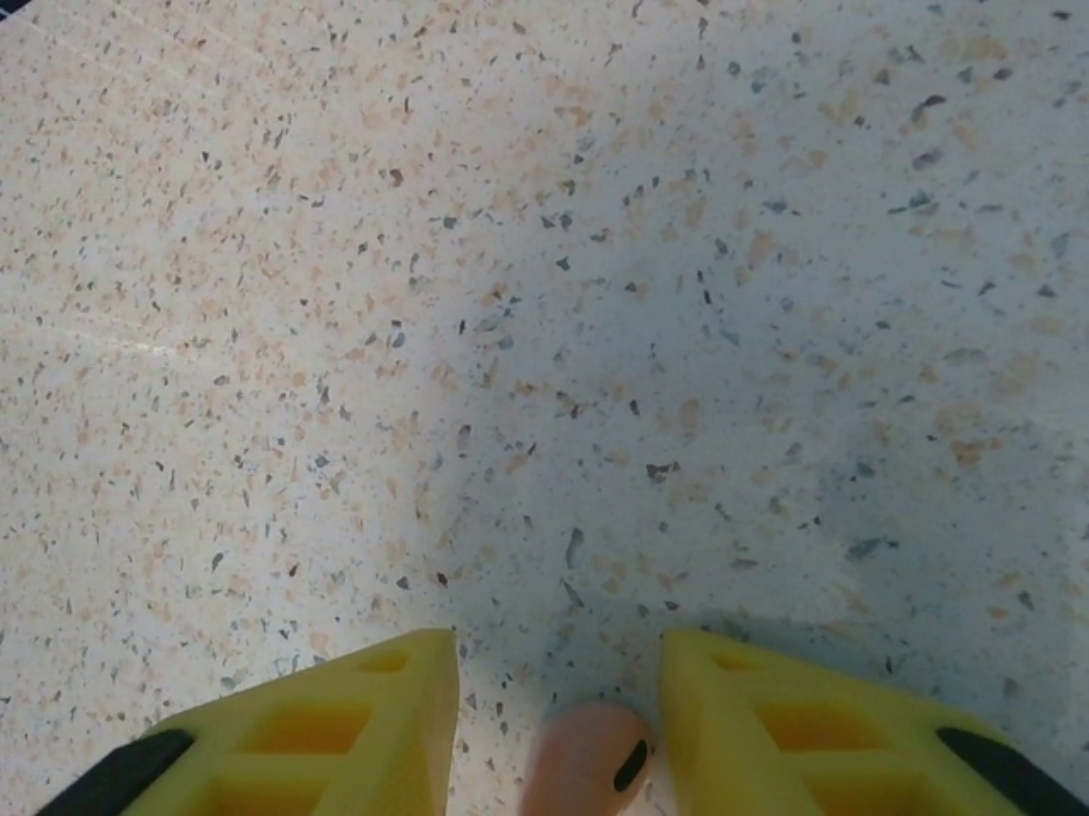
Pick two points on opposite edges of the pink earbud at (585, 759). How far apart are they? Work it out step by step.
Physical size ≈ 1.7 cm
Edges: (533, 759), (652, 759)
Size in pixels = 652 - 533 = 119 px
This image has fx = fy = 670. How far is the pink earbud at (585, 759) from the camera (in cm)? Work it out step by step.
Distance = focal length · physical size / size in pixels = 670 · 1.7 / 119 = 9.6 cm
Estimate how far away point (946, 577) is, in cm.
8.2
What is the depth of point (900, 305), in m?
0.089
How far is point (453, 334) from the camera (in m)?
0.123
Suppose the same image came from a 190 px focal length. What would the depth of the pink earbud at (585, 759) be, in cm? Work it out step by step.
Distance = focal length · physical size / size in pixels = 190 · 1.7 / 119 = 2.7 cm
